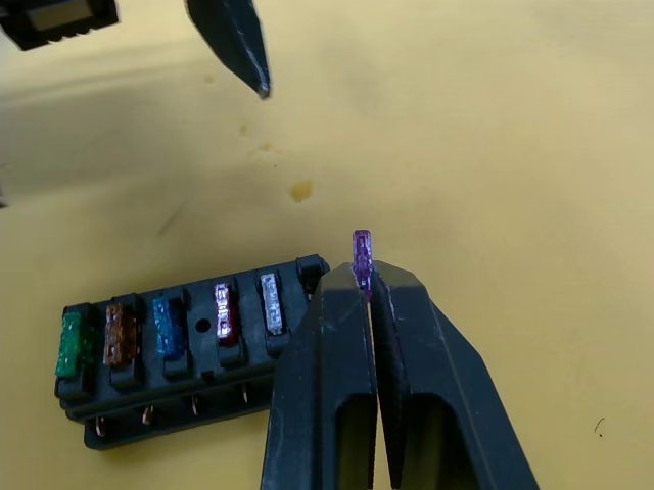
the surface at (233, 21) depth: 12 centimetres.
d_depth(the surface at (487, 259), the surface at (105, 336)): 5 centimetres.
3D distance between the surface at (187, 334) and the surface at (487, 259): 12 centimetres.
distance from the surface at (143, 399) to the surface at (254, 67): 11 centimetres.
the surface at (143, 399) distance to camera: 12 centimetres.
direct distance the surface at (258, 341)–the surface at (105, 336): 5 centimetres.
